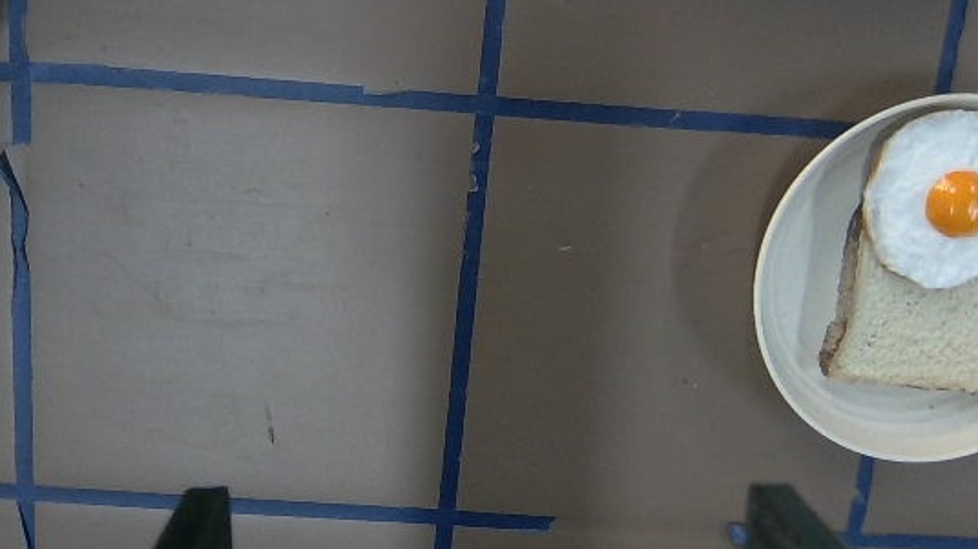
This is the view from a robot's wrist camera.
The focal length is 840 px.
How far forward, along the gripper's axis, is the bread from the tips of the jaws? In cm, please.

28.8

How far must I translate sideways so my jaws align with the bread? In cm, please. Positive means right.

+24.6

